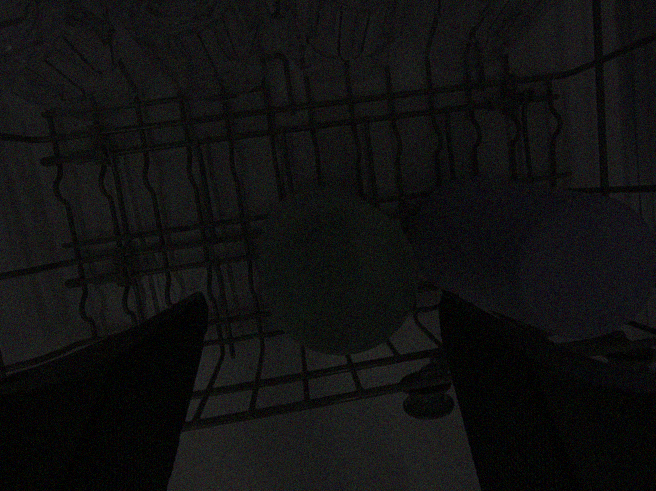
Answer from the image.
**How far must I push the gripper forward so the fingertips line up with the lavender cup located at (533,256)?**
2.0 cm ahead.

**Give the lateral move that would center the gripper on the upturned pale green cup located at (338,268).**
I'd say 0.7 cm right.

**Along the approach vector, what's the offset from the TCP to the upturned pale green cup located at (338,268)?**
About 1.1 cm.

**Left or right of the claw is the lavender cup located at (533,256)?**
Right, no doubt.

